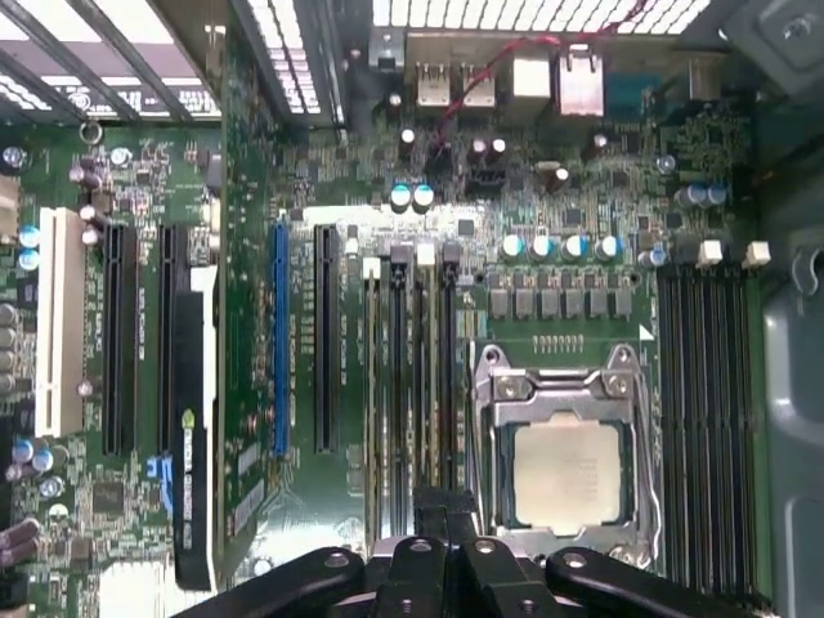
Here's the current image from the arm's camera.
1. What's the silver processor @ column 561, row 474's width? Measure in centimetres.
4.4 cm
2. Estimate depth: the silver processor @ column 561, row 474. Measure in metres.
0.203 m
